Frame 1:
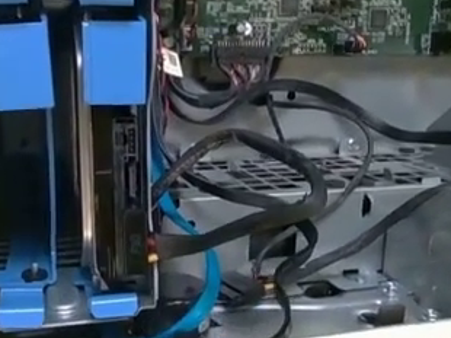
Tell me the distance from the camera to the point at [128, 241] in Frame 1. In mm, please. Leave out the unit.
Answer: 196
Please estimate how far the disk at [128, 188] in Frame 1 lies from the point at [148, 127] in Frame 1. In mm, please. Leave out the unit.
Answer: 22
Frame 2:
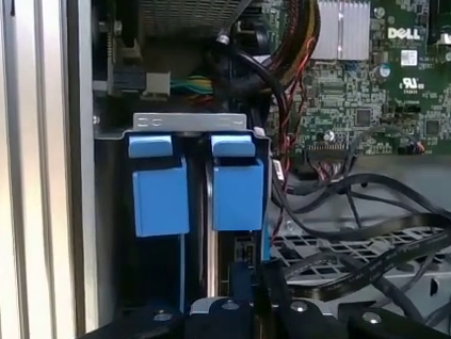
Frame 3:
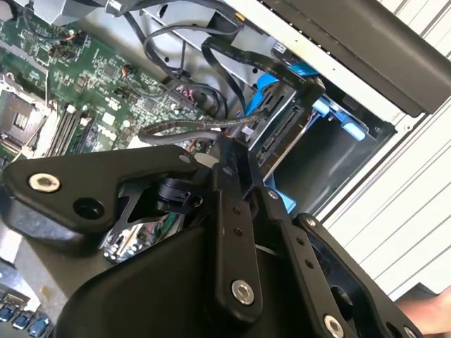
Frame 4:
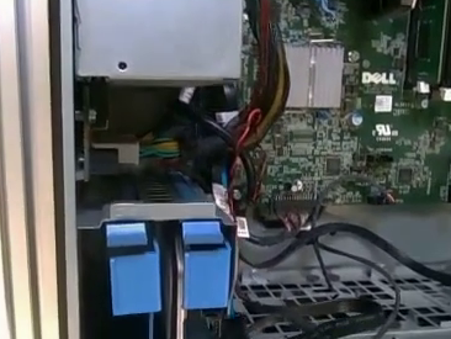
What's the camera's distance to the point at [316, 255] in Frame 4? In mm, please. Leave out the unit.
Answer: 382
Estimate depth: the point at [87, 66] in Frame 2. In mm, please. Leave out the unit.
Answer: 142
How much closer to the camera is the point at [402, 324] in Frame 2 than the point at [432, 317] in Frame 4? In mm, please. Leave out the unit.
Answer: 227
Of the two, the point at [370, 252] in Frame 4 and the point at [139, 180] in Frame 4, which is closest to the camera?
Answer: point at [139, 180] in Frame 4
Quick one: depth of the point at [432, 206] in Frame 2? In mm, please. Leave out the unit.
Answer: 339
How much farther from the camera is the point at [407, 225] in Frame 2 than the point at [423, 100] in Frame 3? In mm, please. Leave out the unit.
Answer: 173
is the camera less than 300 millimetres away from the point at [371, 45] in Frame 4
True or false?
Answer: false
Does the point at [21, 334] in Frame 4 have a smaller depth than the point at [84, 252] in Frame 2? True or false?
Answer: false
